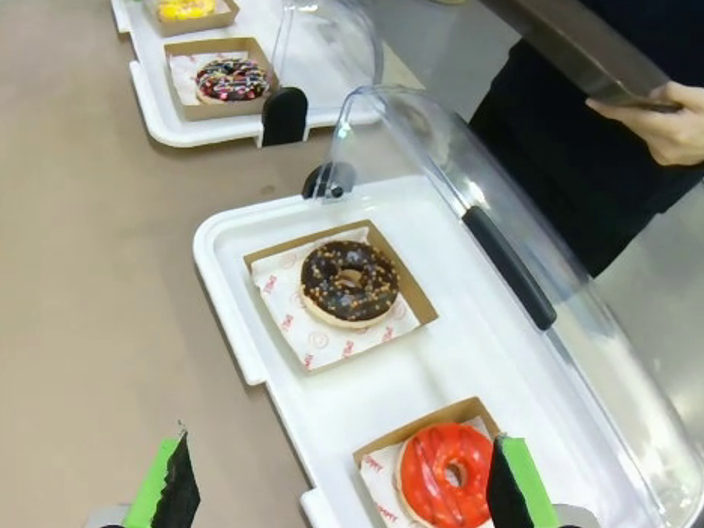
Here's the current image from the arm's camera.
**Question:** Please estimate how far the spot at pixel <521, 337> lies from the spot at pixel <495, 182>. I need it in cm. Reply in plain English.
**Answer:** The 3D distance between the spot at pixel <521, 337> and the spot at pixel <495, 182> comes to 19.8 centimeters.

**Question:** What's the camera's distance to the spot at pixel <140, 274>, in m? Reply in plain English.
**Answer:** From where the picture was taken, the spot at pixel <140, 274> is about 0.493 meters away.

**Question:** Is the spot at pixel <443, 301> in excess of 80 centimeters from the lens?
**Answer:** No.

